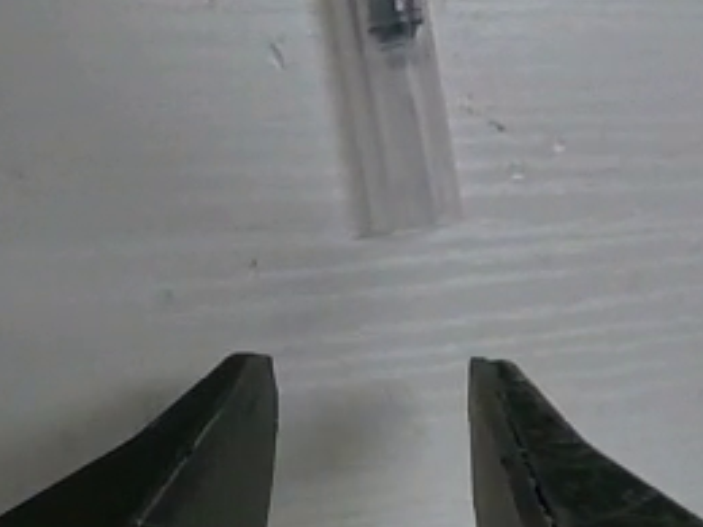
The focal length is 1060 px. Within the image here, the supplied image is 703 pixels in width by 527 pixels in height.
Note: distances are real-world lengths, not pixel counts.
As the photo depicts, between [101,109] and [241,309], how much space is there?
0.126 ft

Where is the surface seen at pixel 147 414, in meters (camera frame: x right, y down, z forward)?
(-0.033, 0.024, 0.172)

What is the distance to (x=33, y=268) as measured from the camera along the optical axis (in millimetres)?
166

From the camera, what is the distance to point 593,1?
0.593 feet

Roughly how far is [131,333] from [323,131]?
0.147 feet

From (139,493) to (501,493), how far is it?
1.45 inches

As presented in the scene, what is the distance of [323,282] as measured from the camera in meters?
0.176

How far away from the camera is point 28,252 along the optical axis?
0.166 m

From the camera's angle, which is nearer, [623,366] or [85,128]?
[85,128]

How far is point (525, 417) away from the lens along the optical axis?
0.114m

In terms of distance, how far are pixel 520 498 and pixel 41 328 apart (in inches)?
3.85

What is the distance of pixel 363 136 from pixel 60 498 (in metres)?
0.094

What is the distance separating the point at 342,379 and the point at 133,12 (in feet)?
0.222

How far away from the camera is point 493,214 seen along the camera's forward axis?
18.1 cm

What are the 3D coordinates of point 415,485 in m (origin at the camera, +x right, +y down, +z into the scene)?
(0.011, 0.038, 0.182)

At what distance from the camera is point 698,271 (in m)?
0.190

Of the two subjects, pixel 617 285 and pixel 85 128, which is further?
pixel 617 285

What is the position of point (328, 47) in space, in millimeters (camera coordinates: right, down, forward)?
(-4, -35, 172)

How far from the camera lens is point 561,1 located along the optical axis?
179 mm

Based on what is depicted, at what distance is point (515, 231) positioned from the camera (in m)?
0.182
